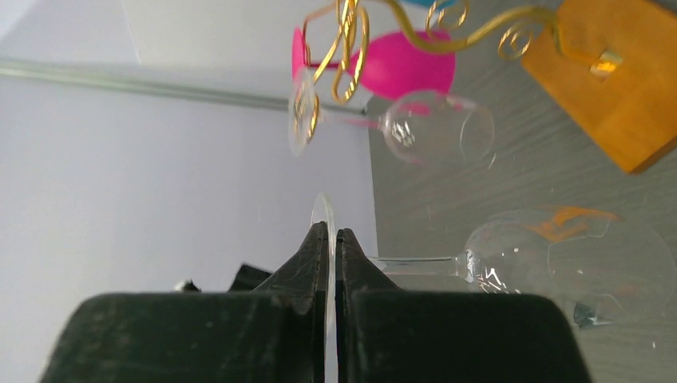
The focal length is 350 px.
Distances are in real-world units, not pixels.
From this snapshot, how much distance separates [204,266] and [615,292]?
772 millimetres

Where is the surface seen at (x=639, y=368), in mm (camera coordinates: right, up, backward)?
(301, -177, -346)

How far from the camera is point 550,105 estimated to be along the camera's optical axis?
45.0cm

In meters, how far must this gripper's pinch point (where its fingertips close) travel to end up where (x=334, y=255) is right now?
0.046

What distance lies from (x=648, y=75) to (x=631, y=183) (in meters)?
0.107

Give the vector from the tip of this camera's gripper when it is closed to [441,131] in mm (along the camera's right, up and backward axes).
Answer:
(93, 71, -155)

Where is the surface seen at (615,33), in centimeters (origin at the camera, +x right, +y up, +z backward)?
(28.8, 16.7, -35.9)

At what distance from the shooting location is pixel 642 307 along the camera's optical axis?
0.345m

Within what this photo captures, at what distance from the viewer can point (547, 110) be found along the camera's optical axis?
453mm

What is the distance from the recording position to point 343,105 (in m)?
1.046

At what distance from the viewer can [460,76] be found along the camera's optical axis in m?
0.621

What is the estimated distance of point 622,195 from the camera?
365 millimetres

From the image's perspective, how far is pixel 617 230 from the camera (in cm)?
36.9

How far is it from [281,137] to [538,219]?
705 millimetres

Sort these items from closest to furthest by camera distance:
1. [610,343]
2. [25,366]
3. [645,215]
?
[645,215]
[610,343]
[25,366]

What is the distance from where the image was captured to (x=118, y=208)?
31.09 inches

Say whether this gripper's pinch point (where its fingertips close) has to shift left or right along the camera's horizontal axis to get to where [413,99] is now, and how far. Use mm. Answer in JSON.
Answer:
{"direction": "right", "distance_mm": 66}

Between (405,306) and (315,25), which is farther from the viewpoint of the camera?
(315,25)

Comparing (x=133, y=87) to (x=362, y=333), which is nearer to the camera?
(x=362, y=333)

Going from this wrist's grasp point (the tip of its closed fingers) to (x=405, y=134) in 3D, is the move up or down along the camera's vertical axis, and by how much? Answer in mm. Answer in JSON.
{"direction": "up", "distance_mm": 68}

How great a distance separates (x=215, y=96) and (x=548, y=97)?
0.783 m

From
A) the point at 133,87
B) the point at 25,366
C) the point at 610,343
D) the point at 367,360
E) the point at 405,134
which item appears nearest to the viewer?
the point at 367,360

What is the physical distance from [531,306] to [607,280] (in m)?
0.448

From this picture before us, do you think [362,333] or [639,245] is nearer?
[362,333]

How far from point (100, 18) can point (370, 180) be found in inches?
27.87

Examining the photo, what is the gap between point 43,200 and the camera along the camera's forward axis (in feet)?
2.438

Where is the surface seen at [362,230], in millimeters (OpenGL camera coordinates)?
(64, -108, -993)
